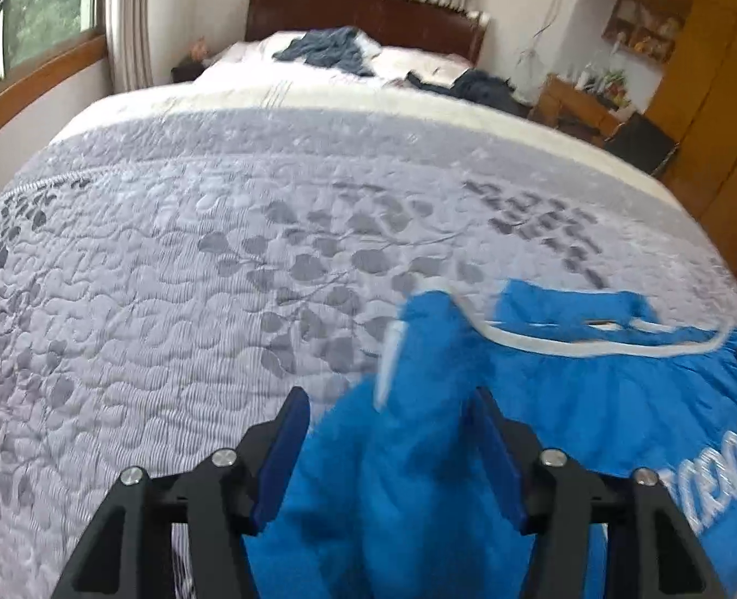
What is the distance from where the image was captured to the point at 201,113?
378 mm

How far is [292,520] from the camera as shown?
0.12 meters

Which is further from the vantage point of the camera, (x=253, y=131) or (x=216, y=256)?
(x=253, y=131)

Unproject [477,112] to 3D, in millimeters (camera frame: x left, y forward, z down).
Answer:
(-193, 530, -346)

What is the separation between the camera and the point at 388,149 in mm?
358

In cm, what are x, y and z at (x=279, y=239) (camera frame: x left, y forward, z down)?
(6.7, 24.5, -4.5)

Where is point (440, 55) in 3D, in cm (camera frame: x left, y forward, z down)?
(-49.9, 200.9, -183.4)

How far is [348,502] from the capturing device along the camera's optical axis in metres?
0.12

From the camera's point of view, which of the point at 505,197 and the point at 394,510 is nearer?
the point at 394,510

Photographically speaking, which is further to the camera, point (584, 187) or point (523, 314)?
point (584, 187)

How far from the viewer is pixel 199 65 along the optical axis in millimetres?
1753

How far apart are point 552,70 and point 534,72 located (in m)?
0.18

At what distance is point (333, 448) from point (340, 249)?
5.88 inches

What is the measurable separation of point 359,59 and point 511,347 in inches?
86.43

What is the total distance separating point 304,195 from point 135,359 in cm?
18.9

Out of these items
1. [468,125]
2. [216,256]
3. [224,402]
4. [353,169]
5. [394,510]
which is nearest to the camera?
[394,510]

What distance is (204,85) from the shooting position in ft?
1.53

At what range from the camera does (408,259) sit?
25.2 cm

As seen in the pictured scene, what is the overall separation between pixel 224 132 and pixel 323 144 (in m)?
0.13

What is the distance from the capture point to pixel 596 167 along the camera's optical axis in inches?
19.93

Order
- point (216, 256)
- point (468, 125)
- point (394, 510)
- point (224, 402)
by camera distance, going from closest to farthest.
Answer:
point (394, 510) < point (224, 402) < point (216, 256) < point (468, 125)

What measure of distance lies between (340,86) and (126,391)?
0.55 m

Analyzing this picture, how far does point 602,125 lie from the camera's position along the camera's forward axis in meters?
1.70
